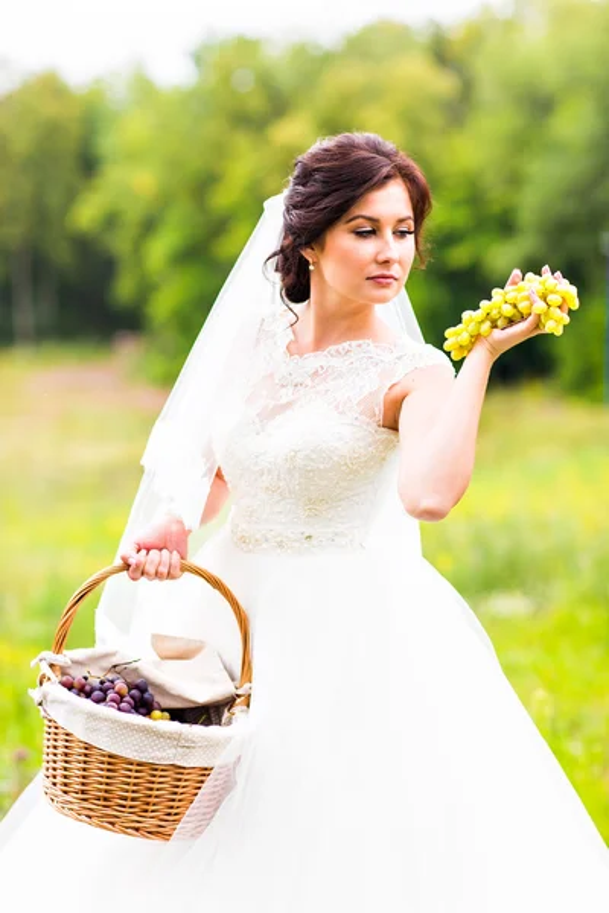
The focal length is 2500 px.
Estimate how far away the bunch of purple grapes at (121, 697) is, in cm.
448.9
